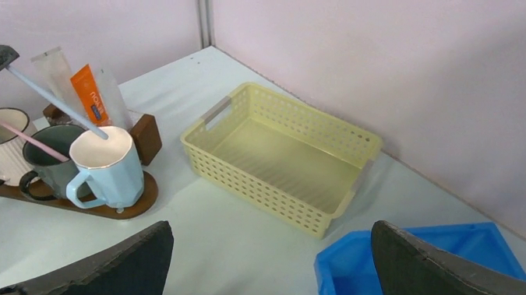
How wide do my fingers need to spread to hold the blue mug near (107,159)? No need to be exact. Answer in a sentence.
A gripper closing on the blue mug near (107,159) needs an opening of about 0.09 meters.
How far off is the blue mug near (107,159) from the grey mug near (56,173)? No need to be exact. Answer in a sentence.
The vector from the grey mug near (56,173) to the blue mug near (107,159) has a length of 0.09 meters.
